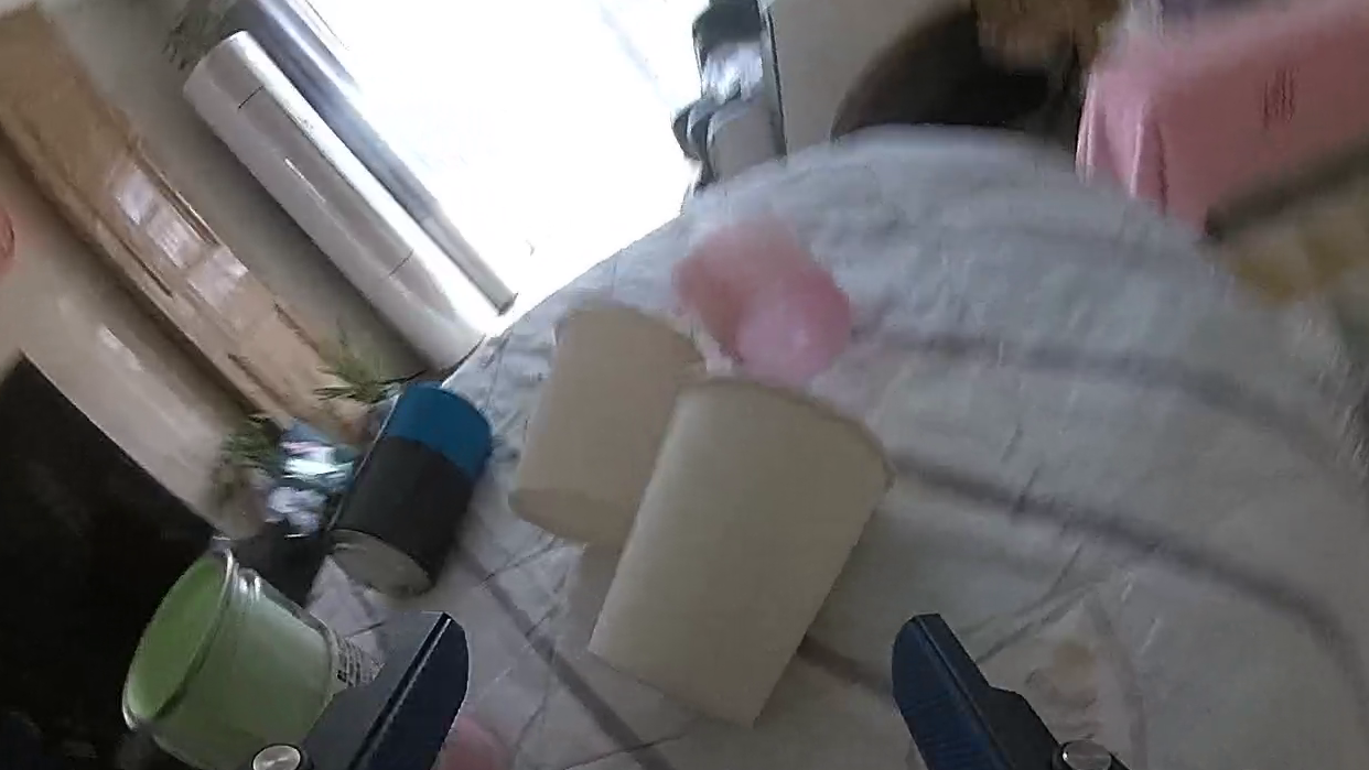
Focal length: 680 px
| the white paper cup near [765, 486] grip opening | 59 millimetres |
